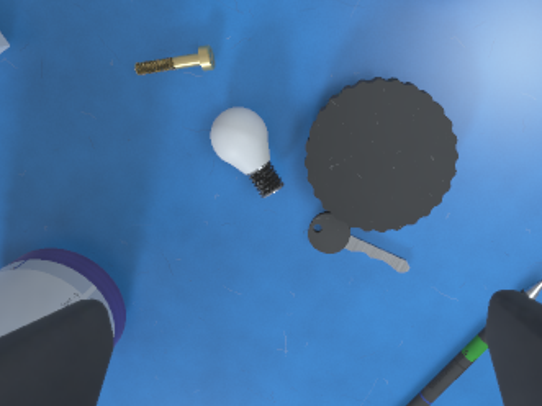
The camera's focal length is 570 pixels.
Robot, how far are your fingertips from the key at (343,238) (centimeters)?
about 14.5 centimeters
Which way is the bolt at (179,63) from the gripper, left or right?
left
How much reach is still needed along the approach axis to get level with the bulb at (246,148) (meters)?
about 0.125 meters
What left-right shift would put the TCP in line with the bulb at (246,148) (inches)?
0.9 inches left
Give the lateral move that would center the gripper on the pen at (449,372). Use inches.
2.6 inches right
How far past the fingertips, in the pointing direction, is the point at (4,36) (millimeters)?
about 155 millimeters
